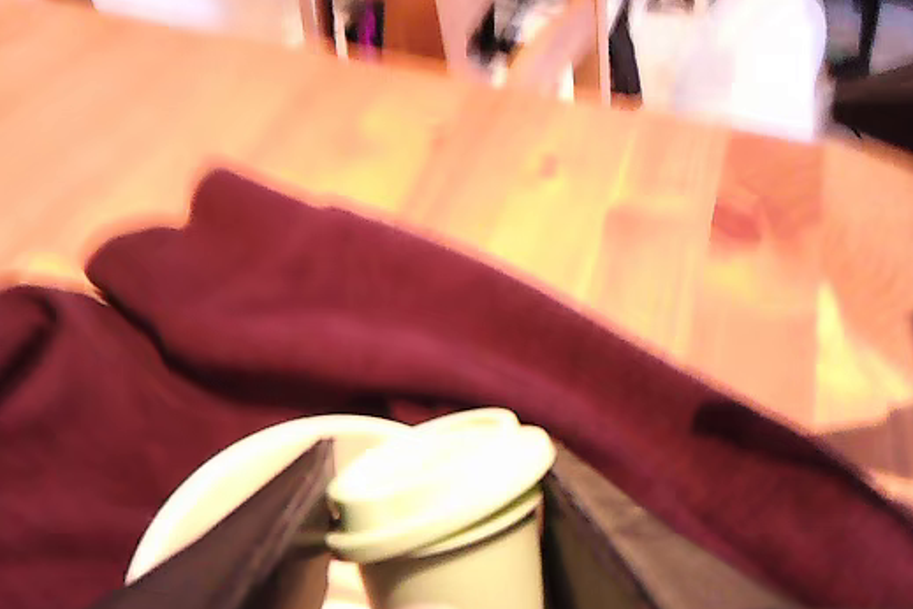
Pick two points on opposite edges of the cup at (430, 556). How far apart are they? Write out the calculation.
True span ≈ 2.8 cm
Edge pixels: (338, 556), (539, 556)
Apparent span = 539 - 338 = 201 px
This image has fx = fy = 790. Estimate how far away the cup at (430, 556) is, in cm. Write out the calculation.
Distance from the camera = focal length · true span / apparent span = 790 · 2.8 / 201 = 11.0 cm
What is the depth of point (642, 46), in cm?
192.1
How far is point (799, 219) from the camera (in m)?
0.369
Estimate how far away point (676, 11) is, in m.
2.050
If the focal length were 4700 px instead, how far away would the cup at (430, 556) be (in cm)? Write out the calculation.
Distance from the camera = focal length · true span / apparent span = 4700 · 2.8 / 201 = 65.5 cm
